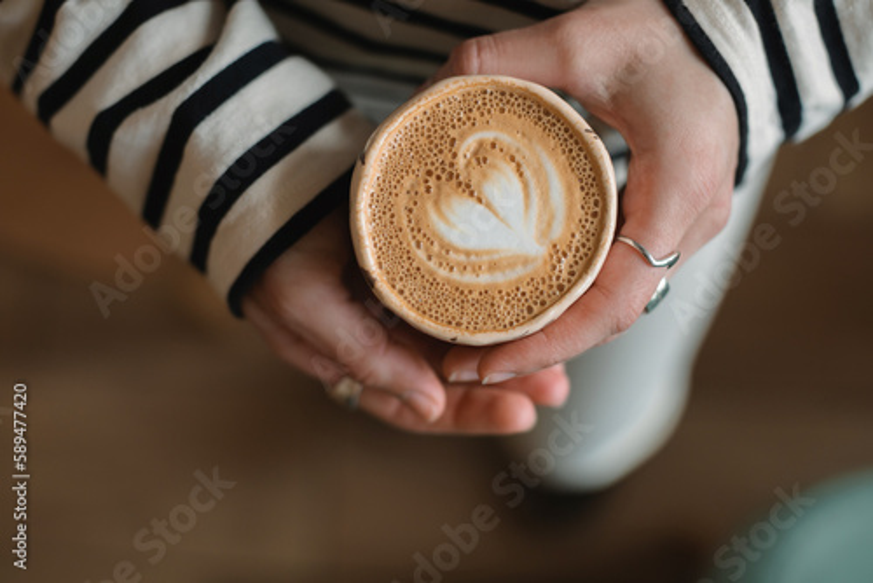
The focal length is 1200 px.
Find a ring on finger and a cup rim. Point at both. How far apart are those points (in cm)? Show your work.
Ring on finger: at (653, 264), depth ~ 36.2 cm
Cup rim: at (367, 243), depth ~ 35.4 cm
Gap in the image plane ~ 8.6 cm
Depth gap = 36.2 - 35.4 = 0.8 cm
Total distance = sqrt(gap in the image plane**2 + depth gap**2) = sqrt(8.6**2 + 0.8**2) = 8.6 cm
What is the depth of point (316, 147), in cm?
37.5
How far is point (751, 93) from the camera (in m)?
0.37
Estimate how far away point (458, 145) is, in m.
0.36
